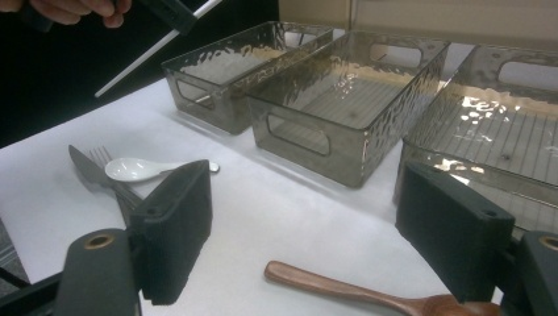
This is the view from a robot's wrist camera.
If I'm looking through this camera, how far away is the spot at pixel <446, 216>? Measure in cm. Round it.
Roughly 7cm
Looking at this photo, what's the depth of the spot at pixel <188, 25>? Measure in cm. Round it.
Roughly 29cm
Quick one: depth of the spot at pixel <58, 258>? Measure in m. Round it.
Roughly 0.27m
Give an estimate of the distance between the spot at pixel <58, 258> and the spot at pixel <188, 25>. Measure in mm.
Roughly 263mm
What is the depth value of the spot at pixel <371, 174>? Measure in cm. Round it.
Roughly 31cm
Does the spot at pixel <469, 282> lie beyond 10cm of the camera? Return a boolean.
False
